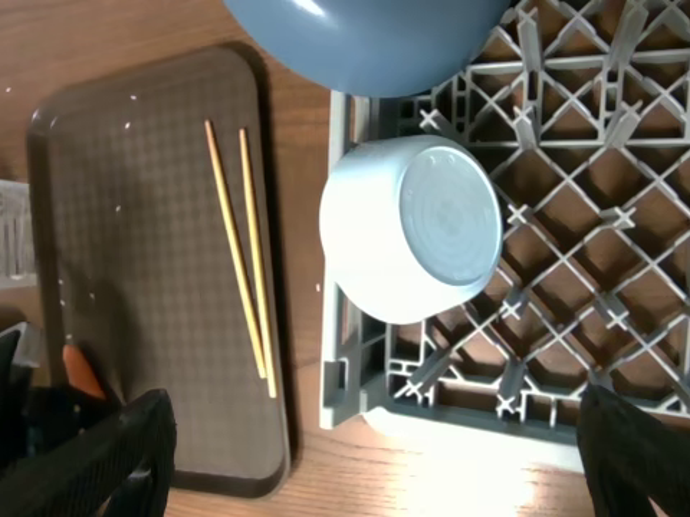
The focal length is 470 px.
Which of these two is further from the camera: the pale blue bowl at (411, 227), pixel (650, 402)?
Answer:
pixel (650, 402)
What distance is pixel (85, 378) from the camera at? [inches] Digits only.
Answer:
20.1
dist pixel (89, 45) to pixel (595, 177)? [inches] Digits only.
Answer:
20.1
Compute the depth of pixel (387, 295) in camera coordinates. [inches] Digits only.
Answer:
10.1
